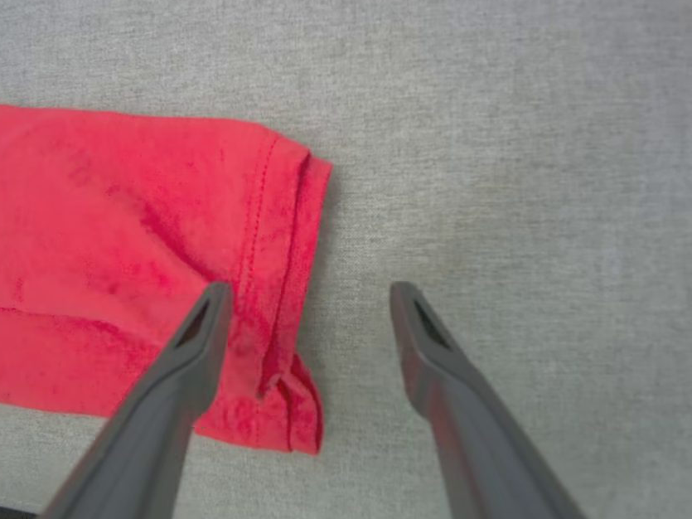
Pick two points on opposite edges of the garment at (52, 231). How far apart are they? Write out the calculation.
True size ≈ 13.5 cm
Edge pixels: (41, 408), (60, 110)
Apparent size = √((60 - 41)² + (408 - 110)²) = 299 px
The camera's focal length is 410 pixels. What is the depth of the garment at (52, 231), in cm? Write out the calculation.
Distance from the camera = focal length · true size / apparent size = 410 · 13.5 / 299 = 18.5 cm
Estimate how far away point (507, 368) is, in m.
0.154
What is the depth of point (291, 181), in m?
0.145
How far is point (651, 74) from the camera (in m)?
0.146
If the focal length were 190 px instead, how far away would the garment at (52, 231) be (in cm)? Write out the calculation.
Distance from the camera = focal length · true size / apparent size = 190 · 13.5 / 299 = 8.6 cm
